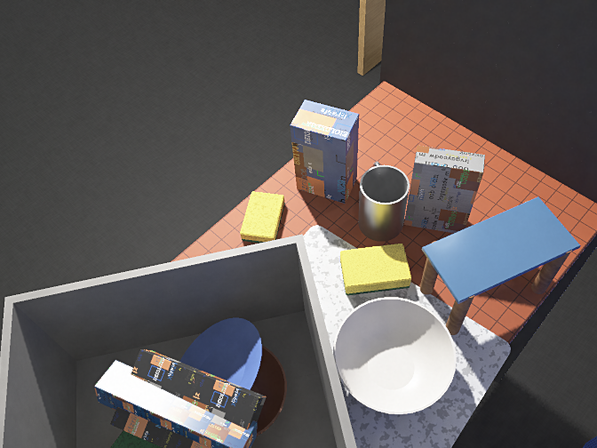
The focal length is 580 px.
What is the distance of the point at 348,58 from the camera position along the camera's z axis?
104.79 inches

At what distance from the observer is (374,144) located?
1150 millimetres

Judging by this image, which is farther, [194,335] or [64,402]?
[194,335]

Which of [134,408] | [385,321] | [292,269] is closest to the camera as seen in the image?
[134,408]

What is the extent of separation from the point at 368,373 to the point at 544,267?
0.319m

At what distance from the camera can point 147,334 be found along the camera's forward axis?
0.911 metres

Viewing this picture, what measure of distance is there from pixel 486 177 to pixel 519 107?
0.460 ft

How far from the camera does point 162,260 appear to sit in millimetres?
2132

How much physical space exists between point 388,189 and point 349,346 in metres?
0.292

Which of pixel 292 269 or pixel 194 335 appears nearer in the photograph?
pixel 292 269

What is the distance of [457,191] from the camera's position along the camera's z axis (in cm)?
92.7

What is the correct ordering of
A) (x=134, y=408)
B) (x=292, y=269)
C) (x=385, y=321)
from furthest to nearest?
1. (x=385, y=321)
2. (x=292, y=269)
3. (x=134, y=408)

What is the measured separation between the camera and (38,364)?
0.792 meters

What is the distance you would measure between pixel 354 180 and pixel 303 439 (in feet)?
1.552

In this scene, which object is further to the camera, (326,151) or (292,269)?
(326,151)

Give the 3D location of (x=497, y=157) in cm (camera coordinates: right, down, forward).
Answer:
(38.3, -12.7, 111.2)

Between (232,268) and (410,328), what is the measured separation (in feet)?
1.009

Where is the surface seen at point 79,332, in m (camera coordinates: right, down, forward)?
(-0.324, 0.160, 0.856)

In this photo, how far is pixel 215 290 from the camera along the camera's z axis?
0.838m

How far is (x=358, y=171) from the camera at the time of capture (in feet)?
3.660

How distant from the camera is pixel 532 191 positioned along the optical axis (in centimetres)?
106.5

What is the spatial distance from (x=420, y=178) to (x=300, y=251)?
268 mm

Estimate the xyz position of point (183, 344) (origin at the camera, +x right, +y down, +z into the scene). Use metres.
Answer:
(-0.187, 0.195, 0.939)
